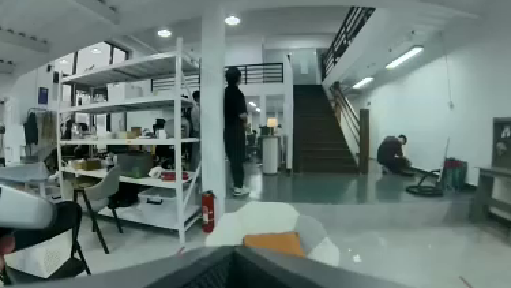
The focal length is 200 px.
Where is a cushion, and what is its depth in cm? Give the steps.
Position in the image: (274, 242)
Opposite edges: (246, 234), (300, 244)
Size in the image = √((300 - 246)² + (244 - 234)²) = 55 px
True size ≈ 35.1 cm
Depth = focal length · true size / size in the image = 200 · 35.1 / 55 = 127.6 cm
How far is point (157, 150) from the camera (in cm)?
419.9
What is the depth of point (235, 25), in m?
7.180
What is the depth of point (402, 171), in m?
3.342
